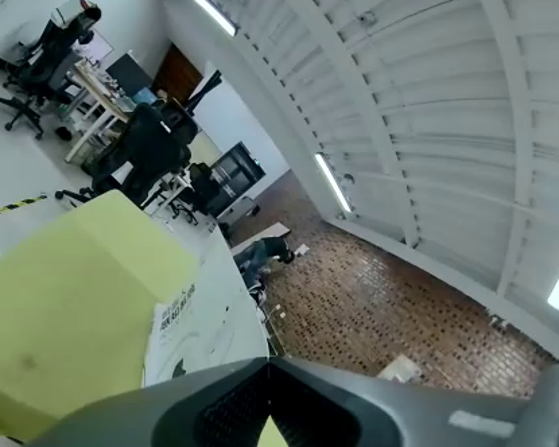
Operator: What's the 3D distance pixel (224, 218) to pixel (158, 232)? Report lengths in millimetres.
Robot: roughly 6482 millimetres
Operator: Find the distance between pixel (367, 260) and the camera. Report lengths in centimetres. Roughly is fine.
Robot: roughly 337 centimetres
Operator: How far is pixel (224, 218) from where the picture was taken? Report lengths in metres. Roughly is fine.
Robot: roughly 6.87 metres
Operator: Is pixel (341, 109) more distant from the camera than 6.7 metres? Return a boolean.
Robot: false
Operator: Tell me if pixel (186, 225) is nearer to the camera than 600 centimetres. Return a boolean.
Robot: true
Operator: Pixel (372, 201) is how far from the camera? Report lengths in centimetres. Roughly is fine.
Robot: roughly 365 centimetres
